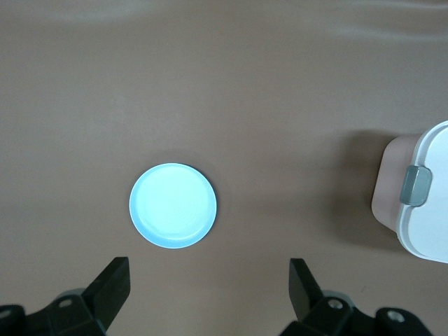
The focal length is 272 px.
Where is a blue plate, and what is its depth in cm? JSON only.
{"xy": [173, 206], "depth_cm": 59.4}
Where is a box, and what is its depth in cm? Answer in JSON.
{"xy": [424, 202], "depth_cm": 44.1}
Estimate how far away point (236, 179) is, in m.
0.591
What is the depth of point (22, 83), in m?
0.566
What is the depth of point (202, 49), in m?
0.560
